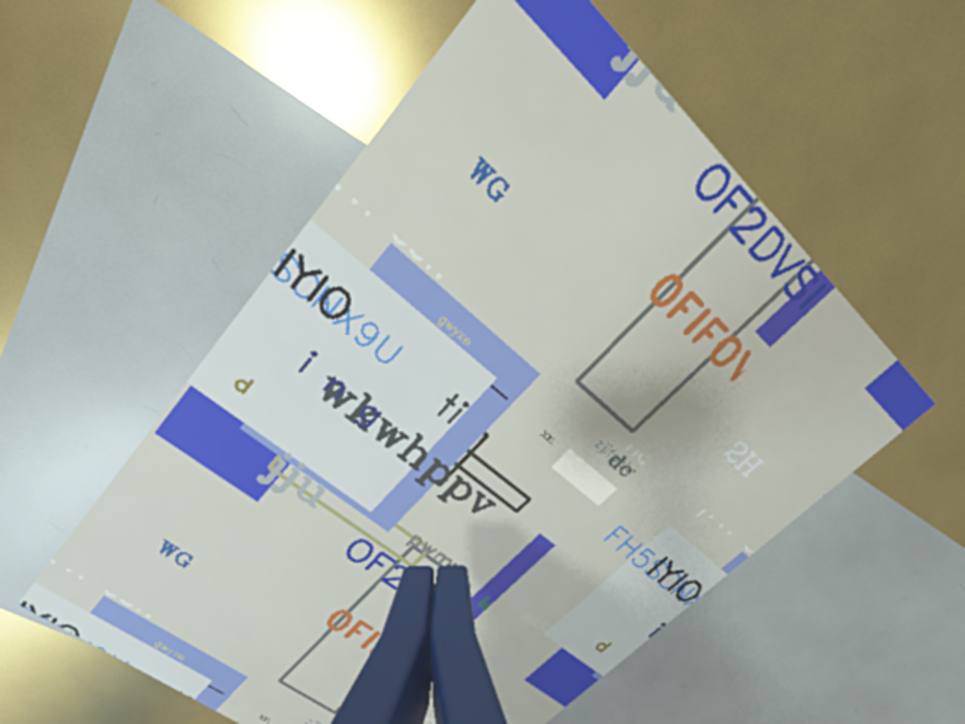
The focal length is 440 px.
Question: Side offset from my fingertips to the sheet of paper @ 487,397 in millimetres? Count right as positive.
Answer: 16

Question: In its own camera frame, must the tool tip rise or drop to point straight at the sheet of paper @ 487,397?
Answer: up

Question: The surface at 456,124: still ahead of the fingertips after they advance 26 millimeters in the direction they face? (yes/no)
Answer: yes

